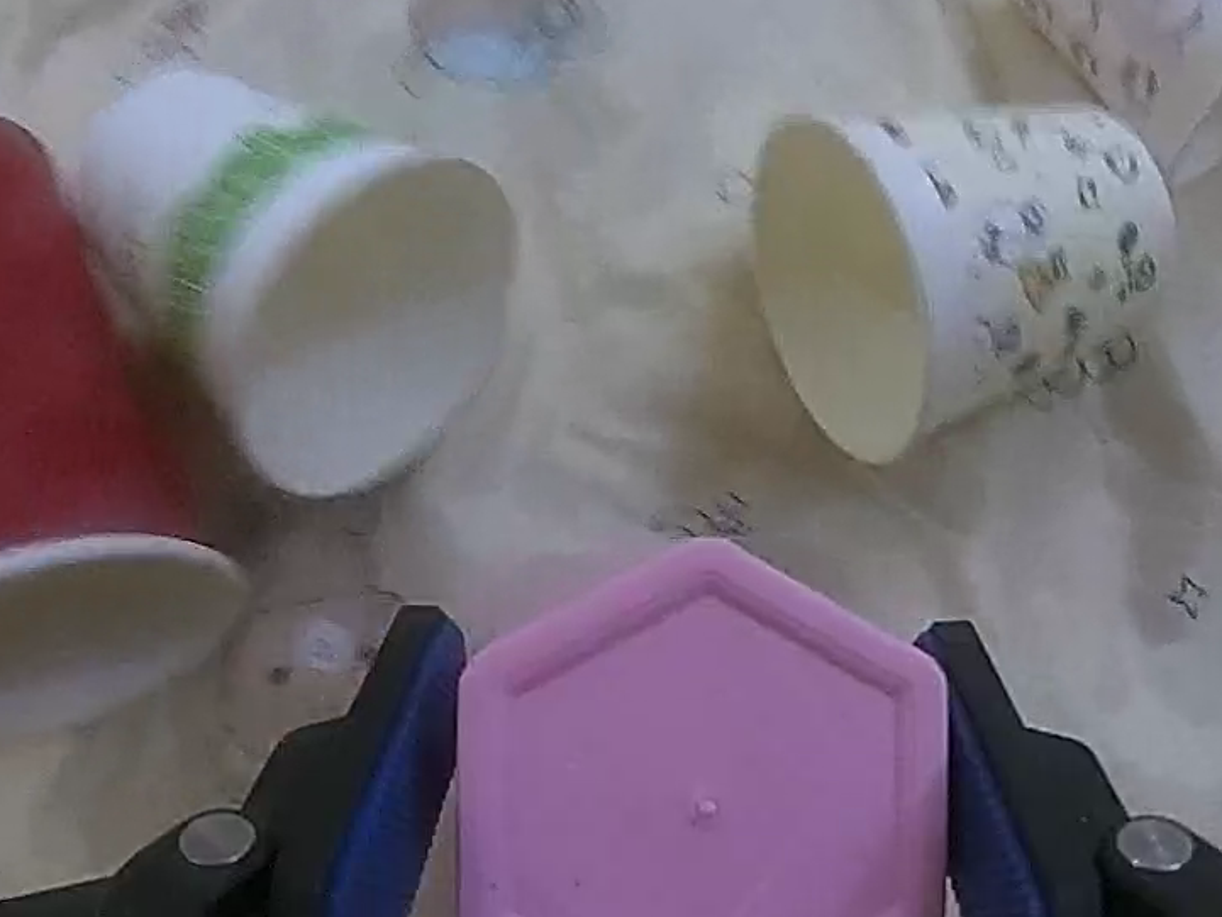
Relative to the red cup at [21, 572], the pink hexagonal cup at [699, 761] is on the right in the image.
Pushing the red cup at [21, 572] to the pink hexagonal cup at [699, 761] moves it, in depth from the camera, closer
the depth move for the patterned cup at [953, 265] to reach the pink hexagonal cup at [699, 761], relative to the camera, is closer
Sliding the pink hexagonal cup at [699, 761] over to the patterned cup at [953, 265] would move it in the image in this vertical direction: up.
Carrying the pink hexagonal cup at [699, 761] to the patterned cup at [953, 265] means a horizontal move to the right in the frame.
